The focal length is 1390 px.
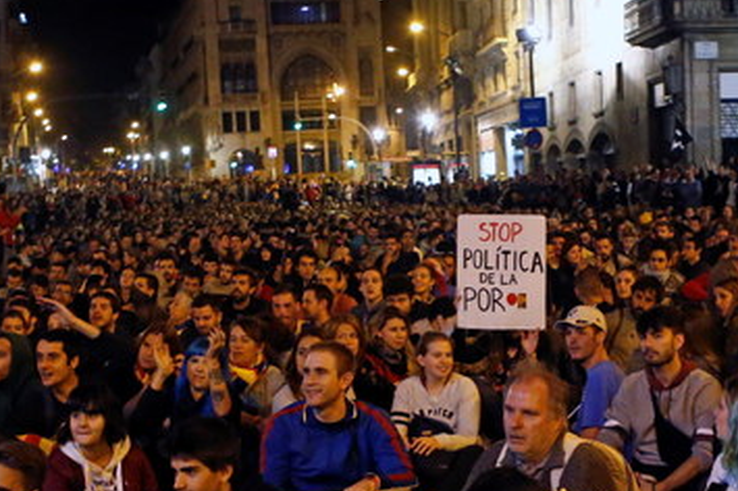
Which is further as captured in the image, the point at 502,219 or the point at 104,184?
the point at 104,184

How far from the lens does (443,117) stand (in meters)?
80.0

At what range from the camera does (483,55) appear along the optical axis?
213ft

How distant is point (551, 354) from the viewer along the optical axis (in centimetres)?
1074

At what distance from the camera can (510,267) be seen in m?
9.97

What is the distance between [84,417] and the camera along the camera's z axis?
23.1ft

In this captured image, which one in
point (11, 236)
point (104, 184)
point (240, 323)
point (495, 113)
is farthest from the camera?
point (104, 184)

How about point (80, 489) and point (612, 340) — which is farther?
point (612, 340)

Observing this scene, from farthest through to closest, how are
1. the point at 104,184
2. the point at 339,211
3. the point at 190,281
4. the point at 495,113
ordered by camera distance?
the point at 104,184
the point at 495,113
the point at 339,211
the point at 190,281

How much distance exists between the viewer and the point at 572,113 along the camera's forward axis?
1940 inches

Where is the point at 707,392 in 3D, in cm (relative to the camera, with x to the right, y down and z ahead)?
(195, 84, 784)

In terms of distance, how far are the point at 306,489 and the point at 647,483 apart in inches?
75.8

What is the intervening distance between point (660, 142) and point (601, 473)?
3423 cm

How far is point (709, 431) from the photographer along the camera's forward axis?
294 inches

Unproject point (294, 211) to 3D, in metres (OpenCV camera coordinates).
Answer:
(-2.14, -0.97, 41.22)

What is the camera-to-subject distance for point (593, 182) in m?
33.5

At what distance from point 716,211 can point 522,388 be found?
21362 mm

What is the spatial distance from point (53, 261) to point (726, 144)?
75.4 feet

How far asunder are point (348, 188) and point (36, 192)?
15129 millimetres

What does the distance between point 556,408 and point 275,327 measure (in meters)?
4.47

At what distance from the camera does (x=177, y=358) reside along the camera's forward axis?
10.4 metres

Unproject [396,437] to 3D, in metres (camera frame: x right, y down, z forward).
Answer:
(0.14, 1.02, 7.39)

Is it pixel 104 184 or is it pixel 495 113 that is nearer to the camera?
pixel 495 113
